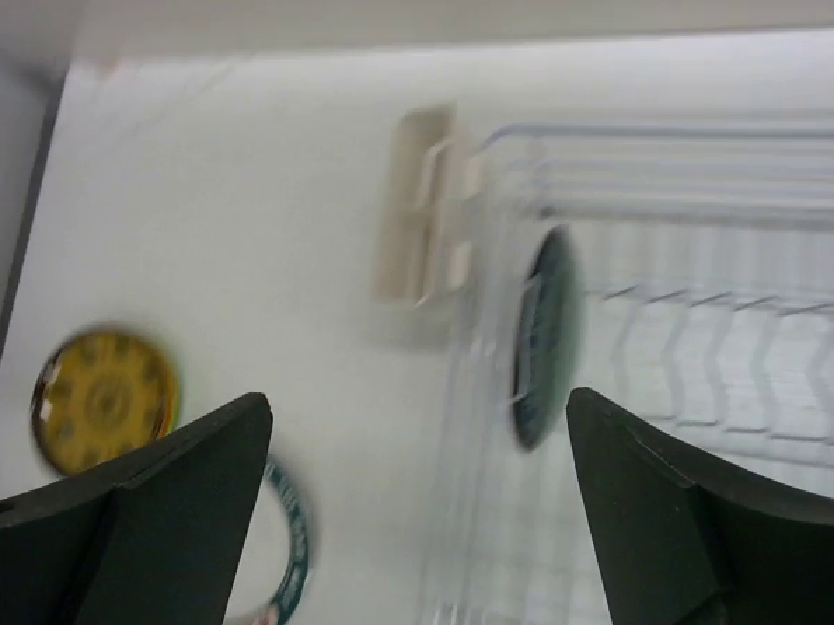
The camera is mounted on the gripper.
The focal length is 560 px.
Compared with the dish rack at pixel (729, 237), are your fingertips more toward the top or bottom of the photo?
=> bottom
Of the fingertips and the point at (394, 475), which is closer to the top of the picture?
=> the fingertips
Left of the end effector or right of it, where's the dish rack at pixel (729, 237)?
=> right
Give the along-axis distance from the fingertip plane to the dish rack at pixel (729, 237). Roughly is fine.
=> approximately 9 in
